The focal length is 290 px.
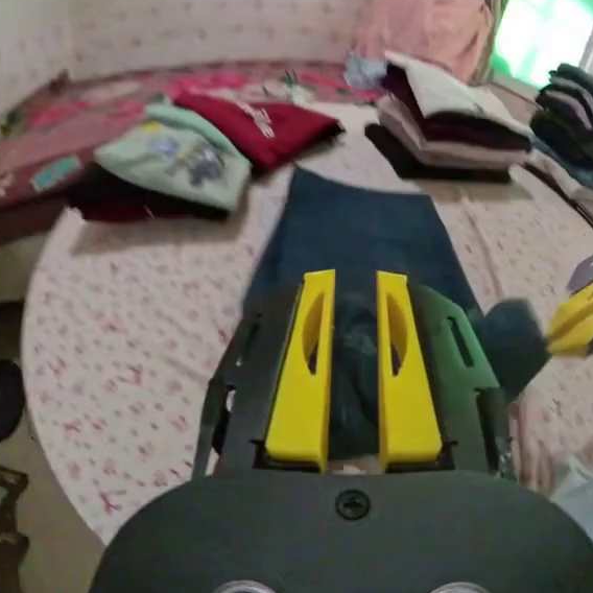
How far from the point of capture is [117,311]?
35.2 cm

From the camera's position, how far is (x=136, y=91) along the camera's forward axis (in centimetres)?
133.7

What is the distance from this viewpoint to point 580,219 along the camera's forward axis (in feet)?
1.840

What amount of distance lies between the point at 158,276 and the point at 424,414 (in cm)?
39.6

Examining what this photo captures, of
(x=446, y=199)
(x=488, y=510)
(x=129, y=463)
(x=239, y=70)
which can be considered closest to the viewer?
(x=488, y=510)

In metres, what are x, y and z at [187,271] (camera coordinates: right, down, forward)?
(-0.151, -0.032, 0.396)

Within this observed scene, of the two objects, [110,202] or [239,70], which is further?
[239,70]

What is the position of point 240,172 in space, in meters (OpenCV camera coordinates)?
(-0.093, -0.191, 0.440)

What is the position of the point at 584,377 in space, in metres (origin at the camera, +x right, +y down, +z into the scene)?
(0.398, 0.127, 0.275)

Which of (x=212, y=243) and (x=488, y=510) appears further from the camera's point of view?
(x=212, y=243)

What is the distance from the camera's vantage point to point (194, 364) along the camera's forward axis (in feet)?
1.033

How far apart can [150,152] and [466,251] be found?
531 mm

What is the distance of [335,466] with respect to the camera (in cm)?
24.7

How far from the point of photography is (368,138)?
71.3 cm

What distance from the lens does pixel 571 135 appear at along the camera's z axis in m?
0.551

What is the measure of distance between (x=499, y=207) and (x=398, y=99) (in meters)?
0.356

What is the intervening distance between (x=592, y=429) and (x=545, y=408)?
9.3cm

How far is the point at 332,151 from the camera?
2.114 ft

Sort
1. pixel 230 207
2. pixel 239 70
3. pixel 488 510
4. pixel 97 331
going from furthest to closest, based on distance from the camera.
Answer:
pixel 239 70 > pixel 230 207 > pixel 97 331 > pixel 488 510

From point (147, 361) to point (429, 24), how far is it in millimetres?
2135

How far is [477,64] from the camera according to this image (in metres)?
1.267

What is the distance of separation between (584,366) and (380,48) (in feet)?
7.656
